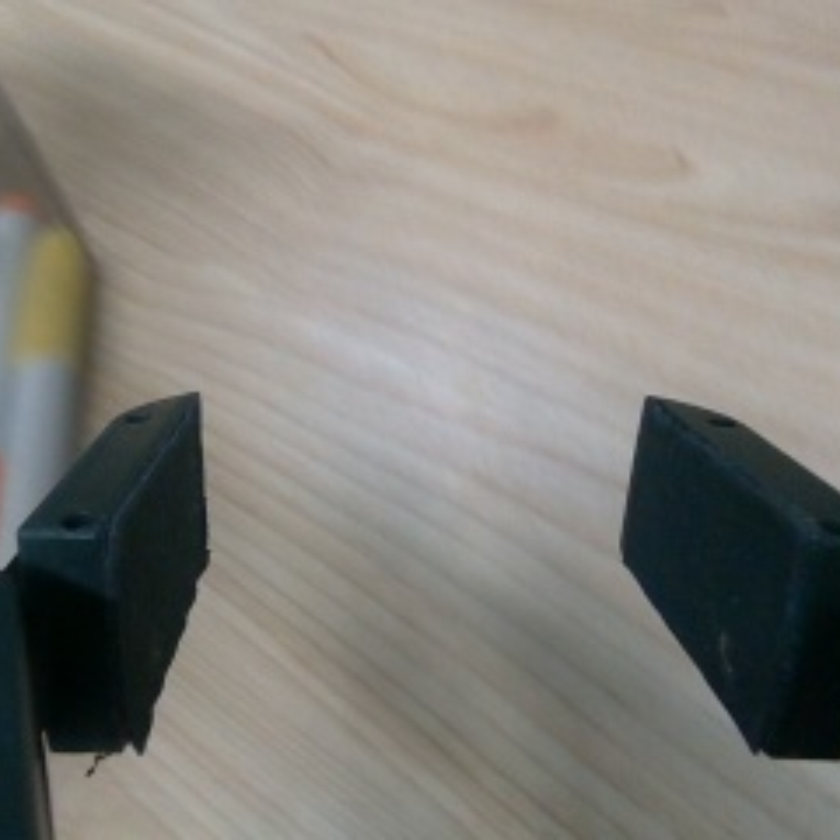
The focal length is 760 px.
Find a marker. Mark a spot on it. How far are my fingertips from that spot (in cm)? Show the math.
Where the fingertips would meet: at (401, 463), depth ~ 11.2 cm
Marker: at (57, 288), depth ~ 21.6 cm
Ahead = object depth - fingertip depth = 21.6 - 11.2 = 10.4 cm
Right of the fingertips ~ -9.0 cm
Down from the fingertips ~ -4.4 cm
Total distance = sqrt(ahead**2 + right**2 + down**2) = sqrt(10.4**2 + (-9.0)**2 + (-4.4)**2) = 14.4 cm
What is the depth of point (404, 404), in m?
0.20
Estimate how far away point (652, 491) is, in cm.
10.0
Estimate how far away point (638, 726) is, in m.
0.15
